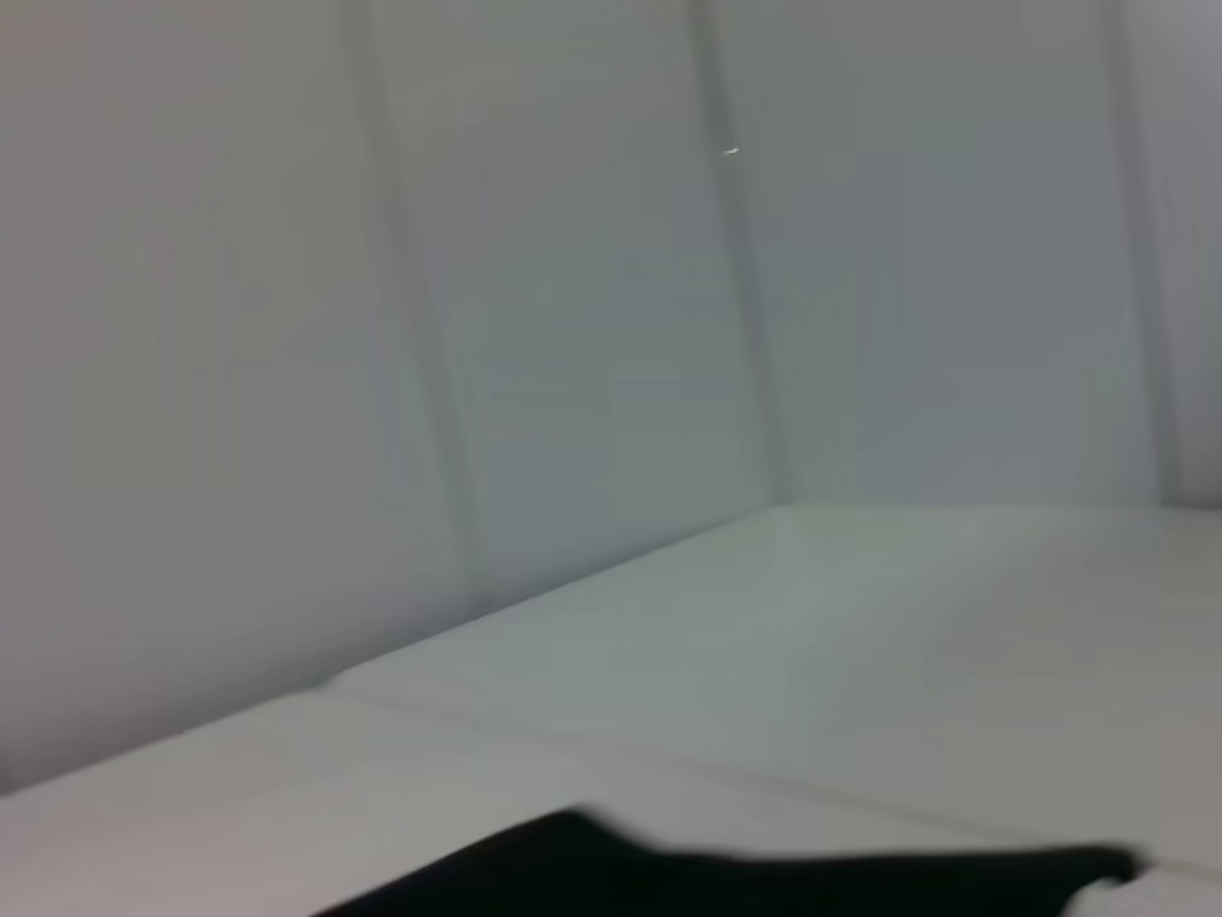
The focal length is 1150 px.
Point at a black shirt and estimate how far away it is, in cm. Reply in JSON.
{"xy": [728, 881], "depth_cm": 44.9}
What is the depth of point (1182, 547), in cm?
85.9
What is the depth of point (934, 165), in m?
1.052
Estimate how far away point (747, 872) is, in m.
0.455
